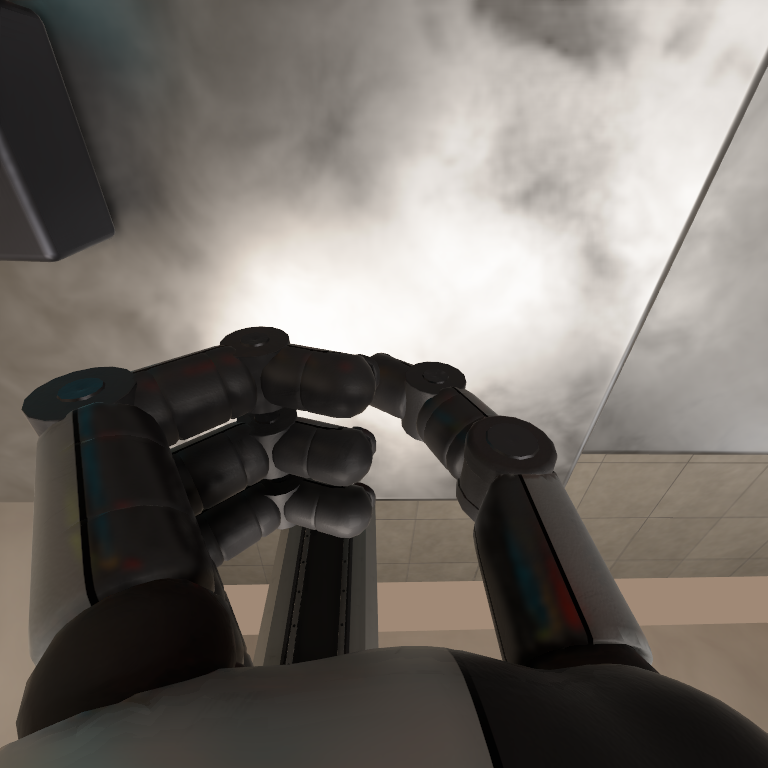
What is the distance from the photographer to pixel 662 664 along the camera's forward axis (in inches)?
96.81

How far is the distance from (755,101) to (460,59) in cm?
21.7

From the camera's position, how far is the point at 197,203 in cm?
21.1

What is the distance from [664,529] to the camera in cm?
197.7

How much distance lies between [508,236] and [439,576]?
7.529 feet

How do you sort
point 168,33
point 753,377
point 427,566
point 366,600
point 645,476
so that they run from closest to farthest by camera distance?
point 168,33 < point 753,377 < point 366,600 < point 645,476 < point 427,566

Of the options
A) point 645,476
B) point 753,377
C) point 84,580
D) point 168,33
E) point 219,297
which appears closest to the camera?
point 84,580

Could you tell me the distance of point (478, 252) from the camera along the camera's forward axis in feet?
0.765

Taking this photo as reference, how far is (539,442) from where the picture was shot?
0.092m

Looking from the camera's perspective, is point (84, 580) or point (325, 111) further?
point (325, 111)

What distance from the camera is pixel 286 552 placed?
0.793 meters

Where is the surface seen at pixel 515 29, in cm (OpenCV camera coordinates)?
(6.2, -16.6, 17.5)

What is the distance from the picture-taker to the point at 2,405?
0.936 ft

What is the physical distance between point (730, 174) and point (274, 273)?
1.082 feet

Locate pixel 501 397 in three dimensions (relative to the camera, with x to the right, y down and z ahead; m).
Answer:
(0.094, 0.011, 0.299)

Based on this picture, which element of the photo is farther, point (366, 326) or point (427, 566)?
point (427, 566)

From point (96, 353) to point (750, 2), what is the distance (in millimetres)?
414

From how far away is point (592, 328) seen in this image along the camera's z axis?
0.875 ft

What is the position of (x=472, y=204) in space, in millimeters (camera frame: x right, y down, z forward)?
(52, -105, 217)

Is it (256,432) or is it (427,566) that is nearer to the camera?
(256,432)

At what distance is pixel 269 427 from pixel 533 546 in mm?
67

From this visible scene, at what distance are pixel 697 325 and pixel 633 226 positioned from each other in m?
0.176

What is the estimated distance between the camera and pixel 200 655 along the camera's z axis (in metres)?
0.038
